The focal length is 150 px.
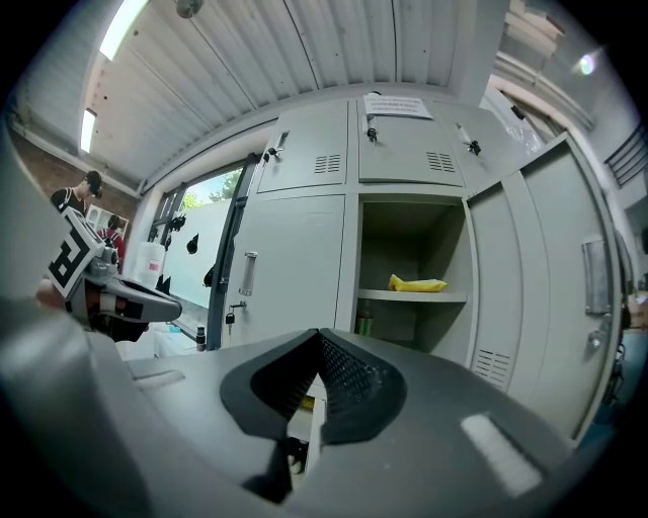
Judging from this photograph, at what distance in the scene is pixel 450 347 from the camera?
284 mm

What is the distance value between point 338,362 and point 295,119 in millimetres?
694

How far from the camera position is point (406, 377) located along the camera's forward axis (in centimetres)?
4.4

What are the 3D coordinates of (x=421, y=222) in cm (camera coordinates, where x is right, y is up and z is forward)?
(33.2, 11.0, 45.5)

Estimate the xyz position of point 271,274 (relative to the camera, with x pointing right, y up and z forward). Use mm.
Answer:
(-114, -45, 334)

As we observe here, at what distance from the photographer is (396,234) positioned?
1.956 feet

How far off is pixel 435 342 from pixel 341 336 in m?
0.476

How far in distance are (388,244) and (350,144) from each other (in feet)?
1.511

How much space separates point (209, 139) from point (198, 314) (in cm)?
211.1

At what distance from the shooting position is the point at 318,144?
0.393 metres

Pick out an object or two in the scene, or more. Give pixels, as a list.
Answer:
- ribbed ceiling [253,72]
- strip light [122,24]

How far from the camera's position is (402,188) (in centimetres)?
30.1

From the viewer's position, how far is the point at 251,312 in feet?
1.071

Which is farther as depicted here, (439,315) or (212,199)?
(212,199)

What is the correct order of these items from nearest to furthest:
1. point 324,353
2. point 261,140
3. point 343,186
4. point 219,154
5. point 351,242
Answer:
1. point 324,353
2. point 351,242
3. point 343,186
4. point 261,140
5. point 219,154

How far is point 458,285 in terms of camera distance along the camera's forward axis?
30.1cm

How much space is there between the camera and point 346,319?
27.3 centimetres

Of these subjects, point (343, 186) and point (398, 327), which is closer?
point (343, 186)
